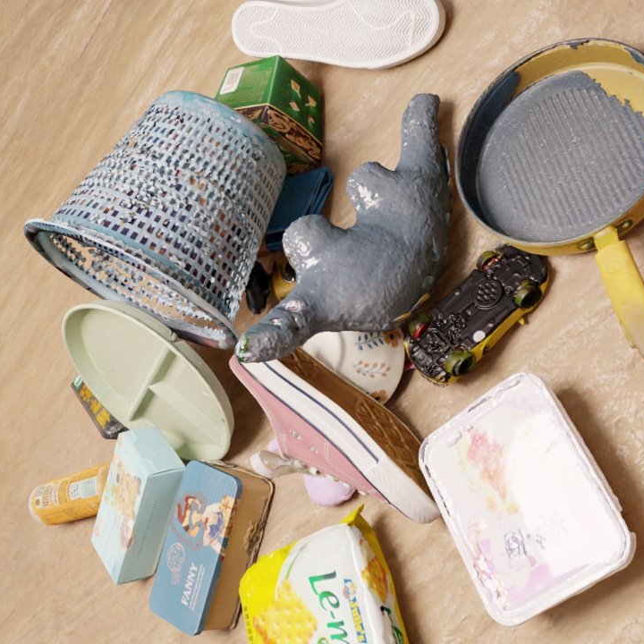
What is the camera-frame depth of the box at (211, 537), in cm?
87.6
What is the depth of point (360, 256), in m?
0.72
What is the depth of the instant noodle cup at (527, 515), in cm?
67.7
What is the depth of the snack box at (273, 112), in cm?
92.9
